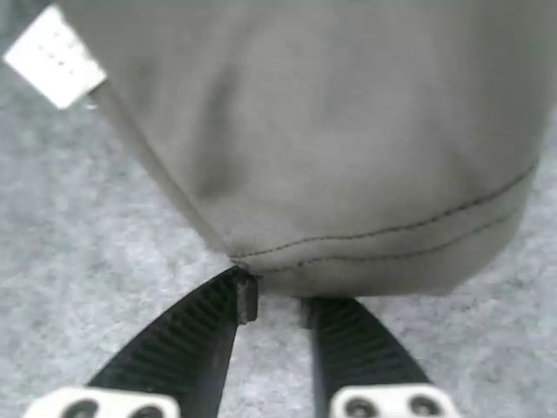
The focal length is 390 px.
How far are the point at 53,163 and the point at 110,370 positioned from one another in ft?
0.198

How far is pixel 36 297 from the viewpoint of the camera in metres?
0.123

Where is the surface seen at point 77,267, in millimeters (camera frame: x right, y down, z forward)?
(-60, 19, 120)

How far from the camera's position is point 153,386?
79 mm

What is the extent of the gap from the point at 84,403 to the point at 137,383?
11 millimetres

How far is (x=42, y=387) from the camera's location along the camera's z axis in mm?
135

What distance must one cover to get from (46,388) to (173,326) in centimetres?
7.4

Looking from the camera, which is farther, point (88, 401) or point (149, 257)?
point (149, 257)

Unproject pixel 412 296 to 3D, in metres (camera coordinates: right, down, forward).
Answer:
(0.042, 0.028, 0.121)

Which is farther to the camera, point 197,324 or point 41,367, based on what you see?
point 41,367

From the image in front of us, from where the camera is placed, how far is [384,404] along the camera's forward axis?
0.074 metres

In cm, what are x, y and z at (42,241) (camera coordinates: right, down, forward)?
(-6.9, 1.1, 11.8)

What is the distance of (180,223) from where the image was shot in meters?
0.117

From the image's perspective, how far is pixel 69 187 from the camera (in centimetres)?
11.2

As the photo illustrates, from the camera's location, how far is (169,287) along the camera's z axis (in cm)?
12.3

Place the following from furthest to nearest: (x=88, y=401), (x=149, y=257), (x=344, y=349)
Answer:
(x=149, y=257) > (x=344, y=349) > (x=88, y=401)

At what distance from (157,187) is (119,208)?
1.3cm

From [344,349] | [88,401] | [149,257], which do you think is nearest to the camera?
[88,401]

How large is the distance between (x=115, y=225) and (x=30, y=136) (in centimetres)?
3.3

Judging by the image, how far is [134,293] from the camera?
123 mm

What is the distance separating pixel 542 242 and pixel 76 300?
0.144 metres

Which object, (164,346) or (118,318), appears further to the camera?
(118,318)

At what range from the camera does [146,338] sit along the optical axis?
92 mm
